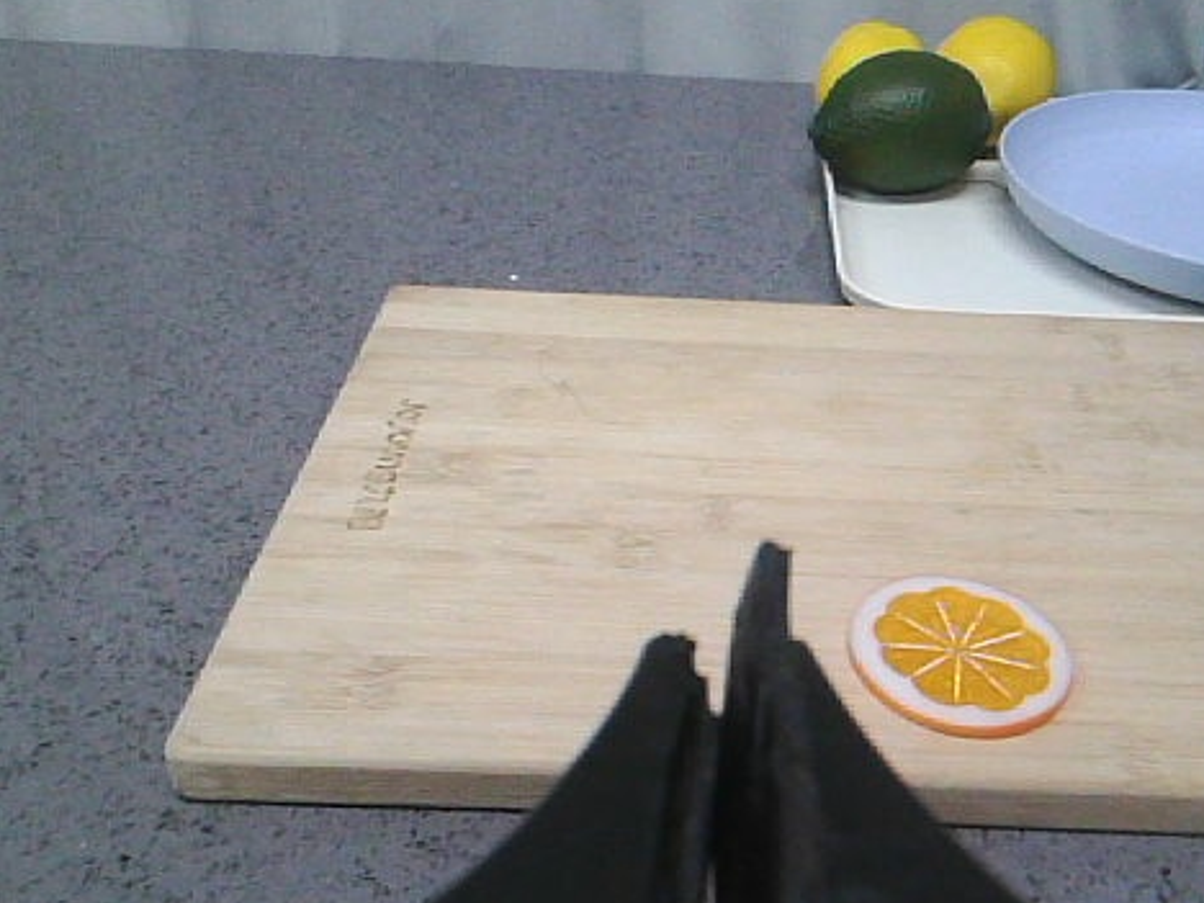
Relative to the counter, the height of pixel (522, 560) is 0.016 m.
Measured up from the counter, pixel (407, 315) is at 0.017 m.
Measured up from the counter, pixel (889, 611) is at 0.020 m.
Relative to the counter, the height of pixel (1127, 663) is 0.015 m.
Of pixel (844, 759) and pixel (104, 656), pixel (104, 656) is lower.
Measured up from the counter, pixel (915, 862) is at 0.182 m.
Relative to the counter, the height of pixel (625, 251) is 0.000 m.
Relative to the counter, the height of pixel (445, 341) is 0.017 m.
